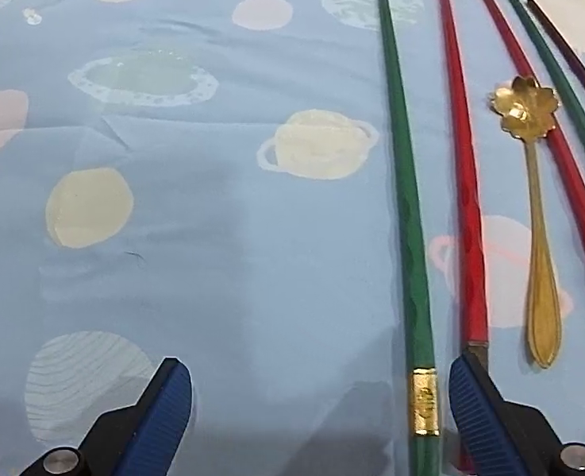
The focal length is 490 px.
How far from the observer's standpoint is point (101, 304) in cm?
14.9

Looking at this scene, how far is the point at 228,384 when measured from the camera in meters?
0.137

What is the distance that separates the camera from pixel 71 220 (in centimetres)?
16.5

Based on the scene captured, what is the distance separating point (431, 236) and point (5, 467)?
0.160 metres

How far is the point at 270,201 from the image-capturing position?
0.548ft

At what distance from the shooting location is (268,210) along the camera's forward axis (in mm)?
165

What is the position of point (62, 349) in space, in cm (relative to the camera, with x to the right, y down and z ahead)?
(-7.4, 3.6, 14.2)

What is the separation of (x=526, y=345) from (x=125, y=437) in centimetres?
12.0

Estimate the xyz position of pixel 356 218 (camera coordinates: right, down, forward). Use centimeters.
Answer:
(2.1, -0.7, 16.3)

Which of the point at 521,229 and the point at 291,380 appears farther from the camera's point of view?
the point at 521,229

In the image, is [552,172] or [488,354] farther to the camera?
[552,172]

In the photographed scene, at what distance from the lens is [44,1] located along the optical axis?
0.235m

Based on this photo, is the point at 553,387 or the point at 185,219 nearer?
the point at 553,387

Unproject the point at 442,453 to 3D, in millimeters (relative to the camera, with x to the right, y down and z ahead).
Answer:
(42, 62, 125)

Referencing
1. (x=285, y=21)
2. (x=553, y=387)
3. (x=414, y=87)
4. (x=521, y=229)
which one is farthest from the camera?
(x=285, y=21)

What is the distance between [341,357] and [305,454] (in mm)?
31

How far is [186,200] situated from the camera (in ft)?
0.549

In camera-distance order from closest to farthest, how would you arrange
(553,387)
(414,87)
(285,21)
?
1. (553,387)
2. (414,87)
3. (285,21)

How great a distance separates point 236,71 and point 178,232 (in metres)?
0.079

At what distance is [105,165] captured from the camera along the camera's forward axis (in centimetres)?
17.6

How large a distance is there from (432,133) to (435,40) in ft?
0.196

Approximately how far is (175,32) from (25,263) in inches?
4.98

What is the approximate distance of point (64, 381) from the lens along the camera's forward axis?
0.451 ft
